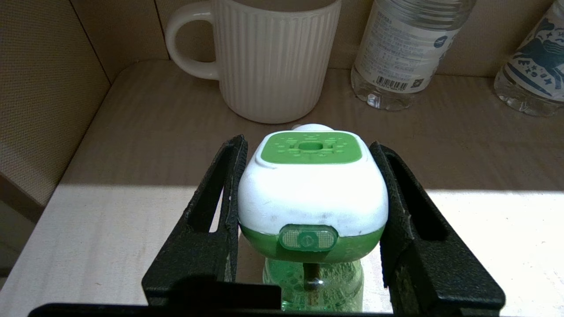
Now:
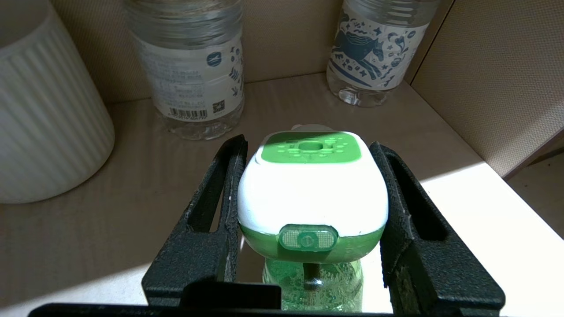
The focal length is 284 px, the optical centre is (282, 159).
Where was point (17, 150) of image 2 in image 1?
[286, 80]
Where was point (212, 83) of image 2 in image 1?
[425, 62]
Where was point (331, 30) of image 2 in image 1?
[518, 38]
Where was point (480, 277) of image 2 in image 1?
on the gripper
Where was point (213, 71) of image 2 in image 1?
[433, 52]
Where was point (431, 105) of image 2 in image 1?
out of view
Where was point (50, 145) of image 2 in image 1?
[301, 82]
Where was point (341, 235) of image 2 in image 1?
moved
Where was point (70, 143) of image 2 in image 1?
[309, 85]
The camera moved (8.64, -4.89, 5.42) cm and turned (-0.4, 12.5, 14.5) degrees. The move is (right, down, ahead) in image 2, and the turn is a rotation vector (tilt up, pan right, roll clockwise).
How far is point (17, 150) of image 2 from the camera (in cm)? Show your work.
In image 1: (286, 80)
Lens distortion: small
With the camera's turn undone = (286, 80) rotated by (0.4, -12.5, -14.5) degrees = (203, 85)
Shift in x = 203 − 17 = 186 px
Pixels from centre = 203 − 282 = -79 px
Depth = (focal length × move right − pixels from centre × move ahead) / shift = (284 × 8.64 − (-79) × 5.42) / 186 = (2453.76 − (-428.18)) / 186 = 2881.94 / 186 = 15.5 cm
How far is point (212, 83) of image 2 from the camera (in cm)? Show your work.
In image 1: (425, 62)
Lens distortion: small
With the camera's turn undone = (425, 62) rotated by (0.4, -12.5, -14.5) degrees = (329, 44)
Shift in x = 329 − 212 = 117 px
Pixels from centre = 329 − 282 = 47 px
Depth = (focal length × move right − pixels from centre × move ahead) / shift = (284 × 8.64 − 47 × 5.42) / 117 = (2453.76 − 254.74) / 117 = 2199.02 / 117 = 18.8 cm
